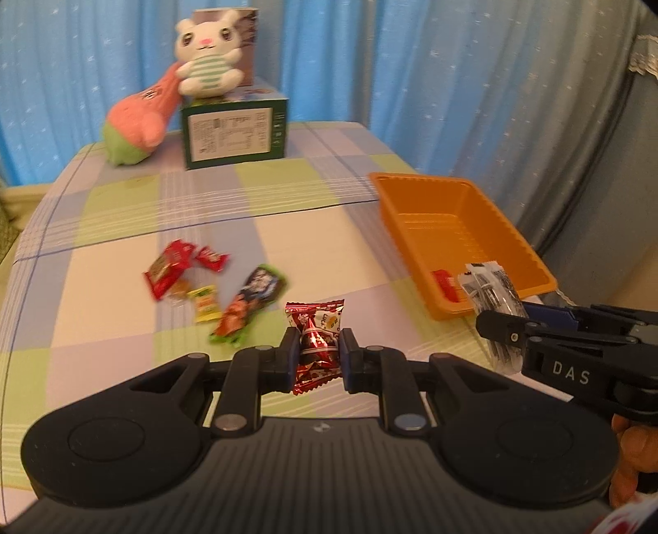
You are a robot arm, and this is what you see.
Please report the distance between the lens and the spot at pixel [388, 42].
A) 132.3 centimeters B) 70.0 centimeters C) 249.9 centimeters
B)
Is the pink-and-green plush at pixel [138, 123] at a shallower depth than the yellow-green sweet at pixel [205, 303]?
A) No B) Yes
A)
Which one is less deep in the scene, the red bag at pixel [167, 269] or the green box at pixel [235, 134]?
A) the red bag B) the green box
A)
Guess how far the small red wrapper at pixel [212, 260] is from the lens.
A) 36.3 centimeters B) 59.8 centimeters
A)
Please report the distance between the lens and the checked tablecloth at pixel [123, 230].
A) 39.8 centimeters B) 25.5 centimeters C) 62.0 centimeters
A)
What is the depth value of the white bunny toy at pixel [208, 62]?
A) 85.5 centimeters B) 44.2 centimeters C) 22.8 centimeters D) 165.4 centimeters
B)
